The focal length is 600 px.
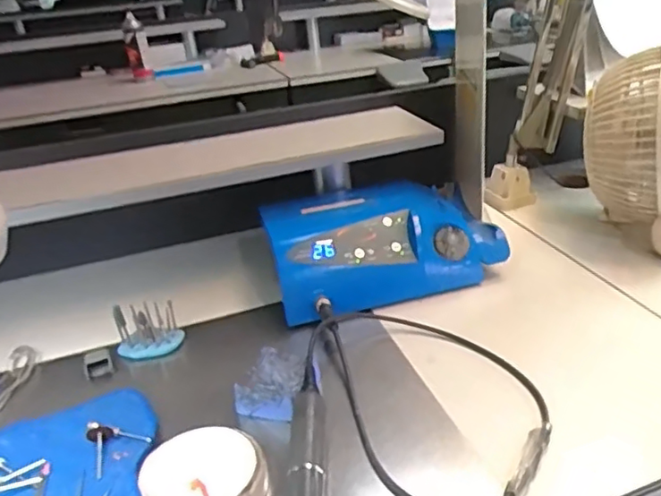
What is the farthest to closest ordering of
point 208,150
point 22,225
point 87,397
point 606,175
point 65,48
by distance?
point 65,48 → point 208,150 → point 606,175 → point 22,225 → point 87,397

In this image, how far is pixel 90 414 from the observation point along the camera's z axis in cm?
52.8

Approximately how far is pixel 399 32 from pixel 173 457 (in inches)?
91.28

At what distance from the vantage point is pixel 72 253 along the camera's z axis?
752 millimetres

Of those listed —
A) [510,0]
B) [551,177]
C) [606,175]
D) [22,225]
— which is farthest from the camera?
[510,0]

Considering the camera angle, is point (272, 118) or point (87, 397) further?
point (272, 118)

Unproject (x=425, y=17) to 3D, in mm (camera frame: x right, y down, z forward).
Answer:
(368, -889, 2311)

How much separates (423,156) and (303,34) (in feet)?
5.43

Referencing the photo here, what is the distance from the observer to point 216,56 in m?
2.21

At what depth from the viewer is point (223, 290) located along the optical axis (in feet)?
2.39

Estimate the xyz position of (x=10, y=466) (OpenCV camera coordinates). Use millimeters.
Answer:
(-246, 168, 486)

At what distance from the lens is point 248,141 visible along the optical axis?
832 mm

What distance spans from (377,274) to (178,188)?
24.2 cm

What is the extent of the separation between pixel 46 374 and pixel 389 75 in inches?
64.51

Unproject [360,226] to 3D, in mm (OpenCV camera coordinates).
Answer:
(33, -24, 662)

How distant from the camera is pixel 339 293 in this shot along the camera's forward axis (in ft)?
2.08

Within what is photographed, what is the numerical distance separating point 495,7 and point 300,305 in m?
2.35

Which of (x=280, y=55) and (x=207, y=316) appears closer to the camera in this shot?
(x=207, y=316)

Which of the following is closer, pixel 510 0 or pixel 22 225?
pixel 22 225

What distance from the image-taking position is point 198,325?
65.5 cm

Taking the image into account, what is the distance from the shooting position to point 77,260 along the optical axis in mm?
774

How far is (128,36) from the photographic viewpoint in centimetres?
194.6

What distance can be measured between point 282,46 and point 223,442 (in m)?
2.11
